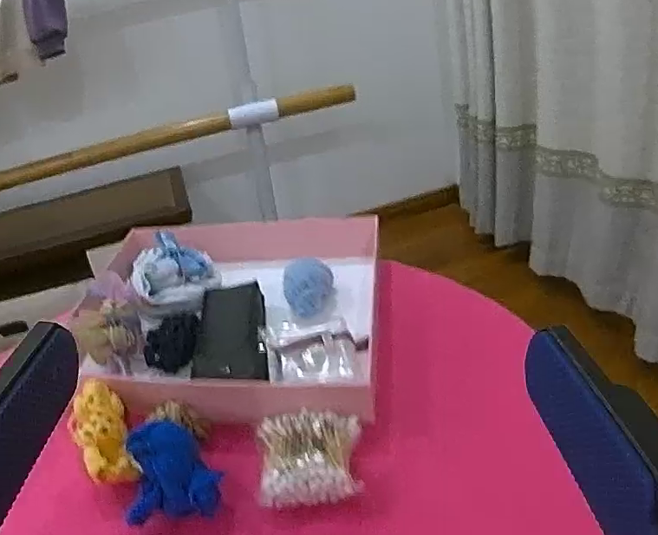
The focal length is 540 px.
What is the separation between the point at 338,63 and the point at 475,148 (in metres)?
0.535

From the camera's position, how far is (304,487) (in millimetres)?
327

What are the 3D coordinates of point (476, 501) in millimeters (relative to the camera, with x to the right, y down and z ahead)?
(98, 159, 325)

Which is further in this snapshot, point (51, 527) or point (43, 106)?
point (43, 106)

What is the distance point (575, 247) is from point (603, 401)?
58.87 inches

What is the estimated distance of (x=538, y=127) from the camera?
131.9 centimetres

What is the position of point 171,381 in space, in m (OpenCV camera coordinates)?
(-0.118, 0.089, 0.391)

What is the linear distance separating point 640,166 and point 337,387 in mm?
1072

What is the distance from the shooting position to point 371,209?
203.2cm

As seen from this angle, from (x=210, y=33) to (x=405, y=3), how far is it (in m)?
0.672

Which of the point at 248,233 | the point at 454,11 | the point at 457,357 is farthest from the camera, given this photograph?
the point at 454,11

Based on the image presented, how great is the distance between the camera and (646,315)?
46.03 inches

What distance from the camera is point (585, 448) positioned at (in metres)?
0.087

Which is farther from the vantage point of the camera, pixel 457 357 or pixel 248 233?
pixel 248 233

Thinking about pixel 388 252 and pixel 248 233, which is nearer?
pixel 248 233

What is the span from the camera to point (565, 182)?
53.18 inches

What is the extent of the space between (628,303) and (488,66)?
0.793 m

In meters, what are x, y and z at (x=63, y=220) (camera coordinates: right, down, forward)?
(-0.771, -0.116, 1.422)

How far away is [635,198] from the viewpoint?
3.754ft

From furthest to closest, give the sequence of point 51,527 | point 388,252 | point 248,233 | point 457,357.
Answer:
1. point 388,252
2. point 248,233
3. point 457,357
4. point 51,527

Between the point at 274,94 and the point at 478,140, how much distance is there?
677 millimetres

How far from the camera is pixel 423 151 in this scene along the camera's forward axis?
198.0cm

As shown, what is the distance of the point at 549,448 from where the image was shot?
347mm
